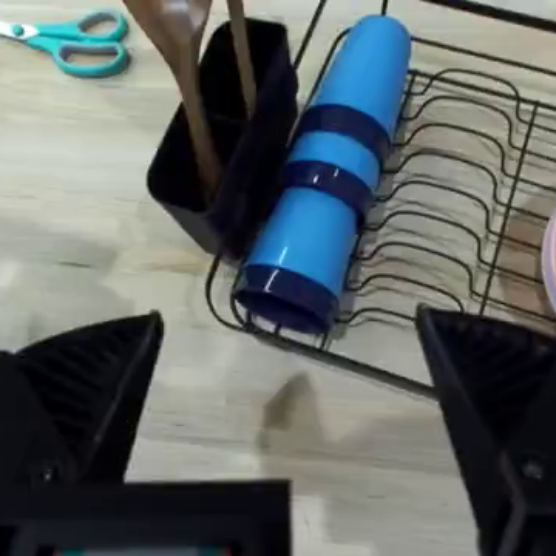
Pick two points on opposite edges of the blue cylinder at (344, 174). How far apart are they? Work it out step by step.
Physical size ≈ 6.8 cm
Edges: (289, 156), (376, 185)
Size in the image = √((376 − 289)² + (185 − 156)²) = 92 px
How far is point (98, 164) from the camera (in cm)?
52.9
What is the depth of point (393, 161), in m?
0.505
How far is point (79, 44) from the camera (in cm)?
56.0
